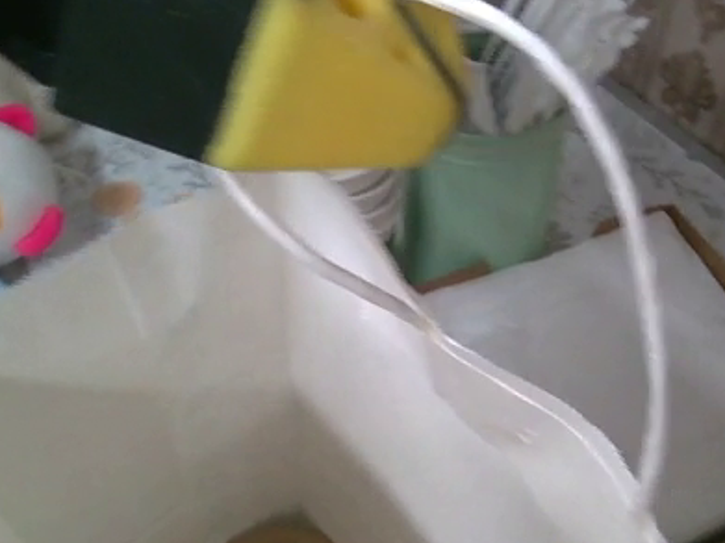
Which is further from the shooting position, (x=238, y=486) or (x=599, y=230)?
(x=599, y=230)

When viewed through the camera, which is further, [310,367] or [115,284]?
[310,367]

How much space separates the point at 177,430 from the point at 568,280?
0.28m

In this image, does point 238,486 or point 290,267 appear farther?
point 238,486

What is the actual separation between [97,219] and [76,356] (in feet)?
1.20

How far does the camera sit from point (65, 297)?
0.24m

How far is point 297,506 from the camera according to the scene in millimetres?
392

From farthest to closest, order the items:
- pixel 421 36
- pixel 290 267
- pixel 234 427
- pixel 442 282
pixel 442 282, pixel 234 427, pixel 290 267, pixel 421 36

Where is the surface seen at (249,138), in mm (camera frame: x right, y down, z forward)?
(-18, -21, 121)

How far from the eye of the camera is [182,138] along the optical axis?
12.7cm

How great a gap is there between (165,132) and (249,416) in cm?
21.0

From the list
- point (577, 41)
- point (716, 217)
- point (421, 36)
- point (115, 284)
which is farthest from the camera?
point (716, 217)

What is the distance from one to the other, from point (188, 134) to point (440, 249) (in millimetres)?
360

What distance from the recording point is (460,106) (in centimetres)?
12.9

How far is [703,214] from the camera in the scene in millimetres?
565

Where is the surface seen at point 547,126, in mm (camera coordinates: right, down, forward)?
(103, -80, 400)

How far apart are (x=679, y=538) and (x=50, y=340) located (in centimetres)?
31.3

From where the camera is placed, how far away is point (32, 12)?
136mm

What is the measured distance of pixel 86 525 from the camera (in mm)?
297

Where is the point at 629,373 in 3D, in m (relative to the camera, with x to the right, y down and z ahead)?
(0.162, 0.062, 0.424)

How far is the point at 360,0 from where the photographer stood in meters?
0.12

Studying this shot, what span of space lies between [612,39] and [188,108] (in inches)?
11.93

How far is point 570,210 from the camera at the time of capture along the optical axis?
575 millimetres
